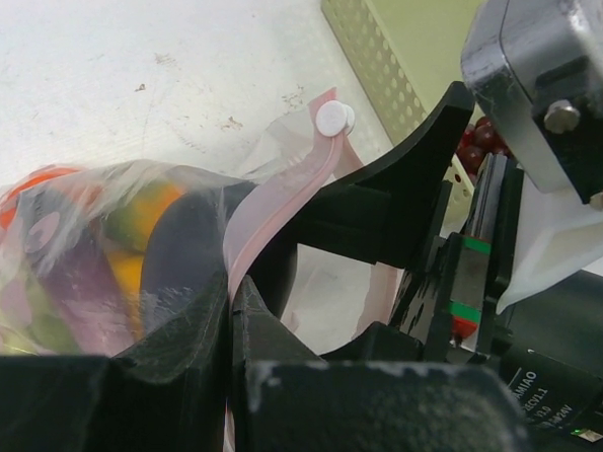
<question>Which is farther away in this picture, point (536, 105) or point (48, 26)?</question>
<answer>That would be point (48, 26).</answer>
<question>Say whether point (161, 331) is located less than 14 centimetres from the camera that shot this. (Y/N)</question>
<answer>Y.</answer>
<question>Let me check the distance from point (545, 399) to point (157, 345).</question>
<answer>About 11.9 centimetres.</answer>
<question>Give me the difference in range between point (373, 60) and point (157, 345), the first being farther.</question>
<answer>Point (373, 60) is 33.9 centimetres farther back.</answer>
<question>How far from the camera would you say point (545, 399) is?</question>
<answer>Estimated at 13.9 centimetres.</answer>
